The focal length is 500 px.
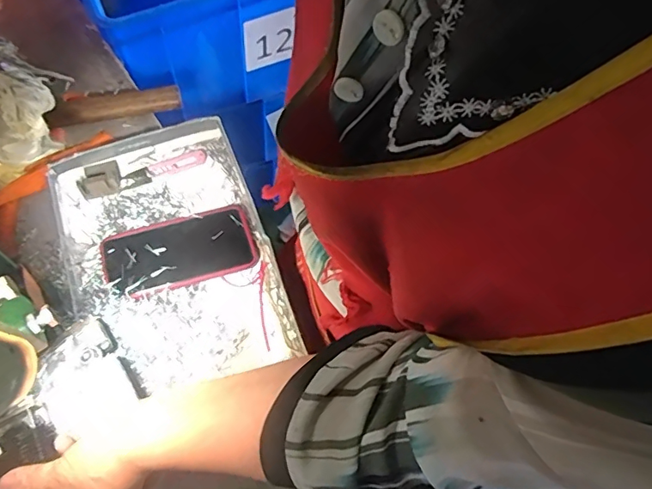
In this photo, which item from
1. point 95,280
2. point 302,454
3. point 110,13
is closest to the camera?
point 302,454

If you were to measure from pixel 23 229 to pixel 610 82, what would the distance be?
590mm

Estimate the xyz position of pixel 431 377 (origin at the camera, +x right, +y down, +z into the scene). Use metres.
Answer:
(0.046, 0.059, 0.225)

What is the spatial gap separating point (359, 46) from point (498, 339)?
4.73 inches

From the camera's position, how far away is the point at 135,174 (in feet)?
1.914

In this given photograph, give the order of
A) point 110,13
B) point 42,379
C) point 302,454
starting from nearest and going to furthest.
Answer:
point 302,454 < point 42,379 < point 110,13

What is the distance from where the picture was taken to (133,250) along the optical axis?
526 millimetres

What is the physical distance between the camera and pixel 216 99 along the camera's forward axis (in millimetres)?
812

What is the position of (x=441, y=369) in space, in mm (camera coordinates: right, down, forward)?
(49, 54, 223)

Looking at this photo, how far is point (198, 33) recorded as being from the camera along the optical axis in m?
0.690

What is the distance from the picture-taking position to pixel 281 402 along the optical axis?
0.287 meters

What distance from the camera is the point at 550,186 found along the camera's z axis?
144mm

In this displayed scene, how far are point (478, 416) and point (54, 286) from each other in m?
0.482

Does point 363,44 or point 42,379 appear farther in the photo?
point 42,379

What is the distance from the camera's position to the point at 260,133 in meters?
1.030

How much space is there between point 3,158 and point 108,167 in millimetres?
173

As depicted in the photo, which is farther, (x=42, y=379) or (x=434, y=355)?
(x=42, y=379)

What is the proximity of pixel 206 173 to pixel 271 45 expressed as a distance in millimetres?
297

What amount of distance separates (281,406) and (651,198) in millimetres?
216

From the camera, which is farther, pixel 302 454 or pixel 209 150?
pixel 209 150

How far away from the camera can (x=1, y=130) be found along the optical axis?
15.18 inches

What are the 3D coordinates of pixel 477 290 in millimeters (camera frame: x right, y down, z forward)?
(51, 16, 176)

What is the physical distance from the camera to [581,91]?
0.130m
